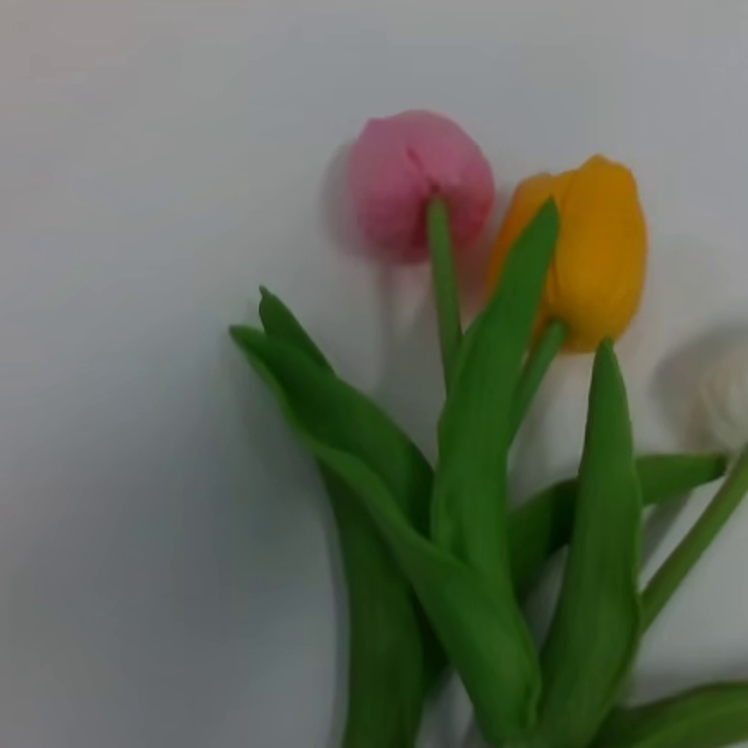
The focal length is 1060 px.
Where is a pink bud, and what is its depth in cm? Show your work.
Pixel: (410, 156)
Edge pixels: (356, 199), (489, 167)
Size in pixels = √((489 − 356)² + (199 − 167)²) = 137 px
True size ≈ 3.1 cm
Depth = focal length × true size / size in pixels = 1060 × 3.1 / 137 = 24.0 cm
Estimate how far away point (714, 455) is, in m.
0.224
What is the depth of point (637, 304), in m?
0.230
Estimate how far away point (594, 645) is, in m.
0.190
